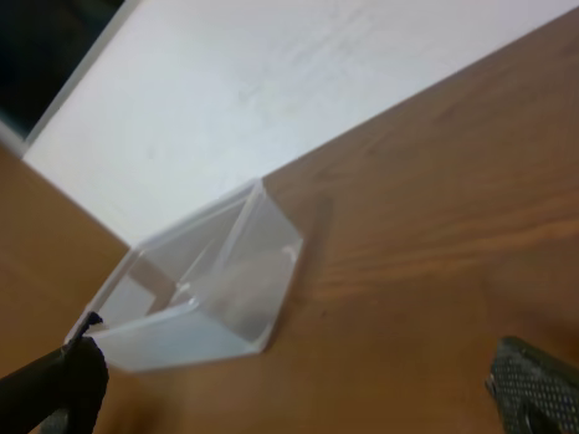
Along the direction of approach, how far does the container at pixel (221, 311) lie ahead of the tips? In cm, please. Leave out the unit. 22.8
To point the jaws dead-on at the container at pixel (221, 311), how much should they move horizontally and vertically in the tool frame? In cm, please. left: 6.8 and down: 15.5
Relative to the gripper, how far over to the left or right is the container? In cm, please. left: 6.8
